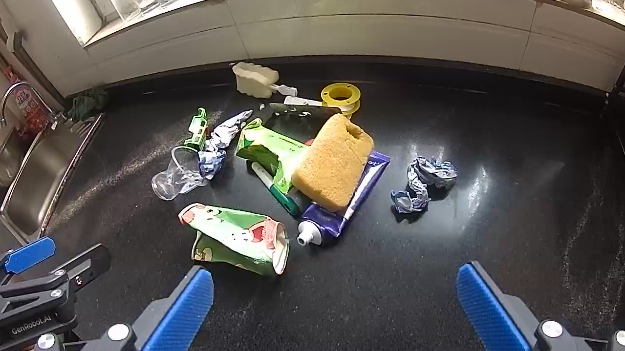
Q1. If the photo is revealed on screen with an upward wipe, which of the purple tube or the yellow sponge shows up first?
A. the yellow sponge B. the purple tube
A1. B. the purple tube

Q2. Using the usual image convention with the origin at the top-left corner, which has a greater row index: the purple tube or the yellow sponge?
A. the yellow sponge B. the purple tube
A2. B. the purple tube

